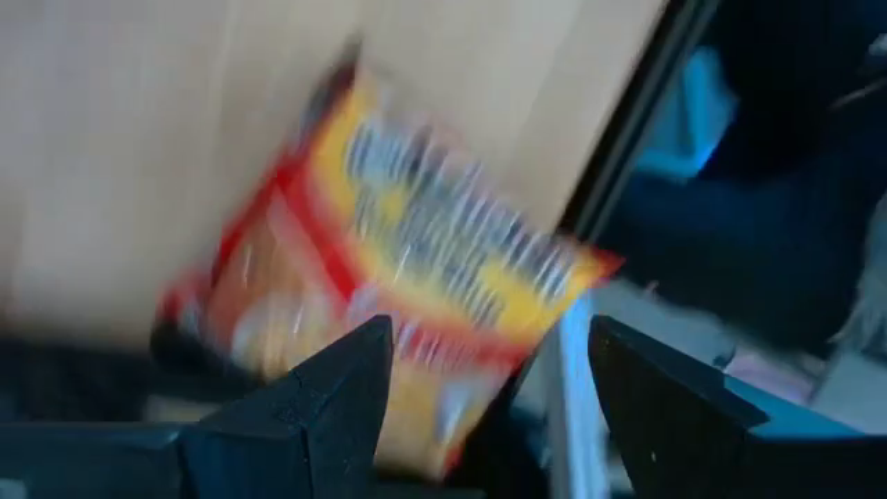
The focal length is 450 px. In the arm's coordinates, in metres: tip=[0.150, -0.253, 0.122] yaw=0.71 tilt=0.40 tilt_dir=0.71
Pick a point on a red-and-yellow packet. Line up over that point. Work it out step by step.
Red-and-yellow packet: at (402, 264)
Spot straight below the gripper: (384, 227)
Error right in the picture ≈ 0.006 m
Error up in the picture ≈ -0.016 m
Picture right, in the arm's axes = (cos(yaw), sin(yaw)) = (cos(0.71), sin(0.71)) = (0.758, 0.652)
Picture up, in the arm's axes = (-sin(yaw), cos(yaw)) = (-0.652, 0.758)
Move = error right × picture right + error up × picture up = 0.006 × (0.758, 0.652) + (-0.016) × (-0.652, 0.758) = (0.015, -0.008) m
Goal = tip + move = (0.150, -0.253) + (0.015, -0.008) = (0.165, -0.261) m
Distance to move = √(0.015² + (-0.008)²) = 0.017 m
Lined up before the move (within 0.02 m)? 0.017 < 0.02, so yes
